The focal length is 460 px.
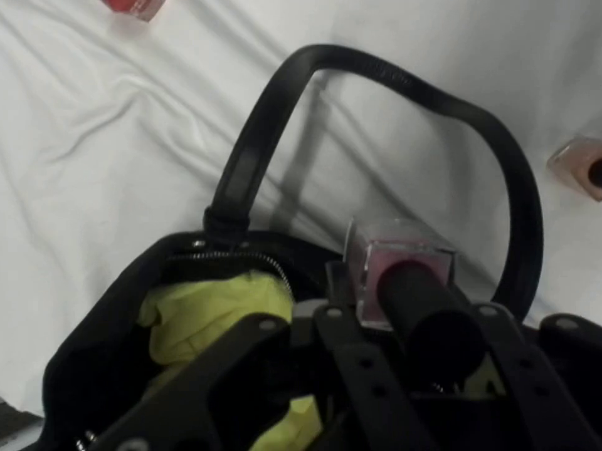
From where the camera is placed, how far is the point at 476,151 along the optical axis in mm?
315

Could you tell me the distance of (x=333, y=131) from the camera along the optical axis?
326mm

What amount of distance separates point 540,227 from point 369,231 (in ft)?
0.279

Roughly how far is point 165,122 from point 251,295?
146 millimetres

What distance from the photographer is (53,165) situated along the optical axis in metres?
0.375

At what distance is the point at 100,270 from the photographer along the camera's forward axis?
39.4 cm

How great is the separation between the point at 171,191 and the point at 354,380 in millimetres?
301

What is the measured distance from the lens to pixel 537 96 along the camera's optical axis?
30.0 centimetres

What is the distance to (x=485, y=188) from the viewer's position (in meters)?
0.320

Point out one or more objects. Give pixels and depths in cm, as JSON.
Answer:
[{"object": "mauve-pink nail polish bottle", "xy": [392, 253], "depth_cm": 15.4}]

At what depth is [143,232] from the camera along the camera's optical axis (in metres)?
0.379

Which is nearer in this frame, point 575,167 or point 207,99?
point 575,167

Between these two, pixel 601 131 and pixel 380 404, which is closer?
pixel 380 404

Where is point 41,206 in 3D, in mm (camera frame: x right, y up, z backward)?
(-219, 16, -388)

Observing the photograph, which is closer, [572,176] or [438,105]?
[572,176]

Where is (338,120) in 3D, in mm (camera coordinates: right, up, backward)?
(26, 73, -322)

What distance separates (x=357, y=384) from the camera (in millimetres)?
90

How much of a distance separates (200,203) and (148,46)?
0.121 metres
